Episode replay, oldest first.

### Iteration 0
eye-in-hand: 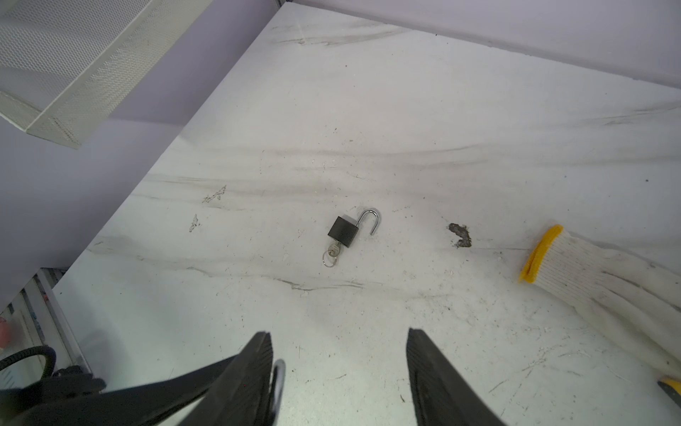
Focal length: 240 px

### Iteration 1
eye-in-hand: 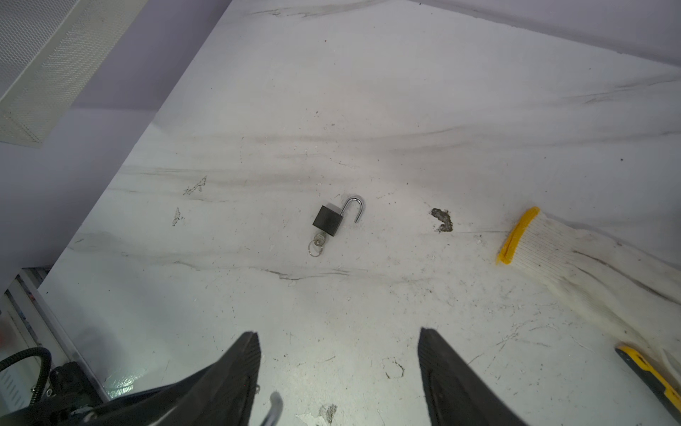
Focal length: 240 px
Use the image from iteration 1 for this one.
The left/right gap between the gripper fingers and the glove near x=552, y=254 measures 22.8 cm right.
